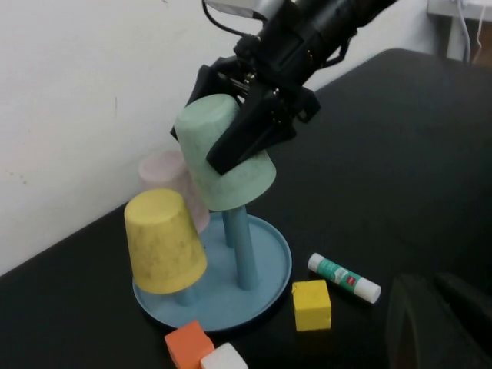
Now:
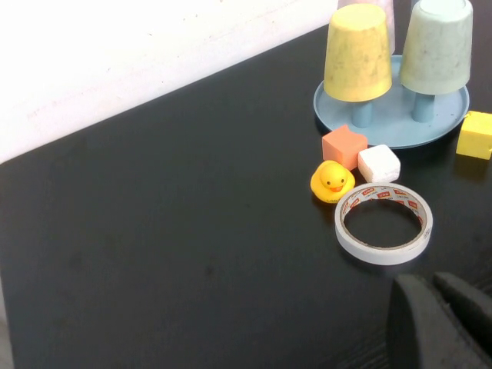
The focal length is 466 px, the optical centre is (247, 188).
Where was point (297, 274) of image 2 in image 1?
out of view
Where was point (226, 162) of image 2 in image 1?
out of view
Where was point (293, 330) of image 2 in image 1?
out of view
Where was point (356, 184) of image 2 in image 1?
out of view
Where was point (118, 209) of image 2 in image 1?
out of view
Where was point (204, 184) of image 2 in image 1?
out of view
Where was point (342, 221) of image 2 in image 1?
out of view
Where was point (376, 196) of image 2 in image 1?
out of view
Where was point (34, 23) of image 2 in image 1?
out of view
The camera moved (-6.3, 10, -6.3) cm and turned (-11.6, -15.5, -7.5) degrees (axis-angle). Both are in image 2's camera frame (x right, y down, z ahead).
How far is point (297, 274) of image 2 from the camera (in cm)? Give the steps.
Same point in image 1: out of view, so can't triangulate
Depth ≈ 45.2 cm
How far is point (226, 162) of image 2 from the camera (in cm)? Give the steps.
Same point in image 1: out of view, so can't triangulate
Depth ≈ 57.5 cm
